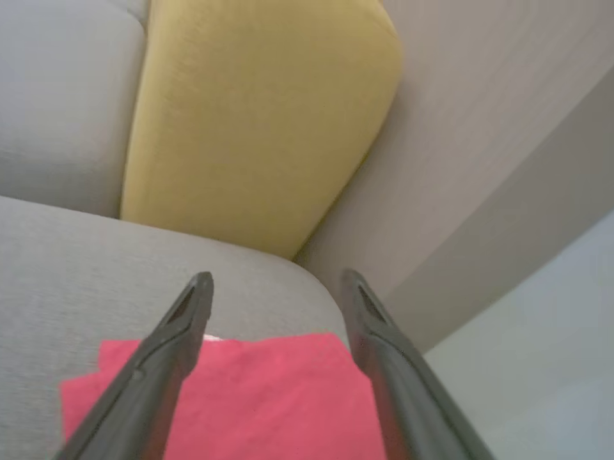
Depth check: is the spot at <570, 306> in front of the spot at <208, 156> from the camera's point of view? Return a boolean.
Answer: False
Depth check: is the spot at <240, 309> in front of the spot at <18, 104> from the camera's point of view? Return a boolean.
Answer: True
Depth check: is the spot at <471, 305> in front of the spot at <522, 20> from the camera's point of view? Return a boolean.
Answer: False
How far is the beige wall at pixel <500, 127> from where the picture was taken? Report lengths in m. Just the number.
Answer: 0.361
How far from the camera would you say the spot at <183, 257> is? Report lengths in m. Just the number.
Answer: 0.334
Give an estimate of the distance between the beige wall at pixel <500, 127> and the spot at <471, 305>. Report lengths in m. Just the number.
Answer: 0.295
